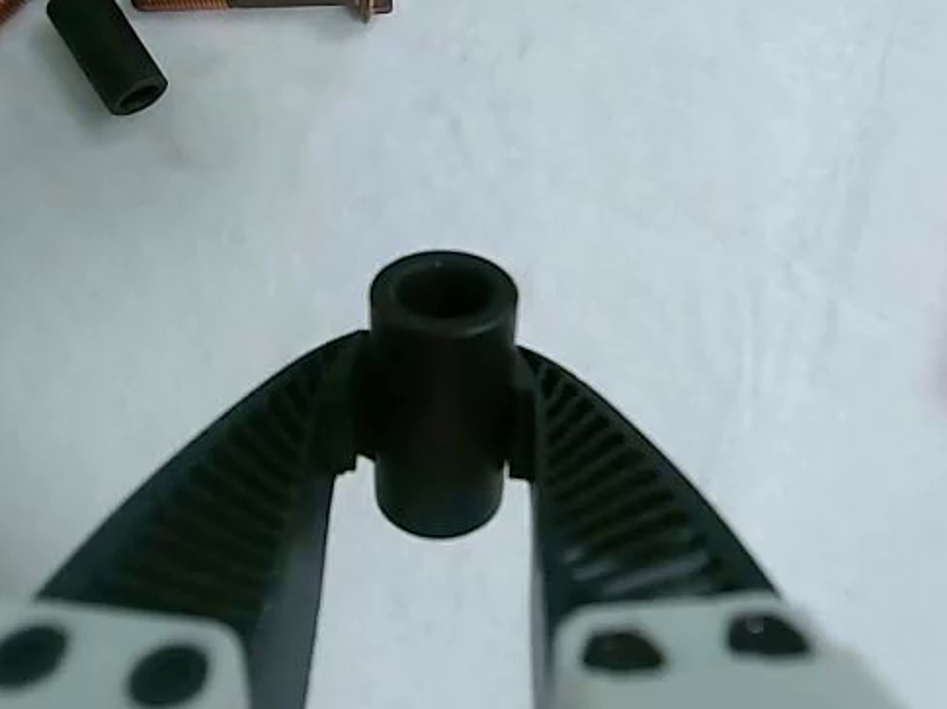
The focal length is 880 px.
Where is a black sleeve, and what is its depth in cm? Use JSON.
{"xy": [446, 338], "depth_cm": 11.9}
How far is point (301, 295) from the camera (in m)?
0.251
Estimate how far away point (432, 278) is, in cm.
13.4
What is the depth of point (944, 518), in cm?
26.5
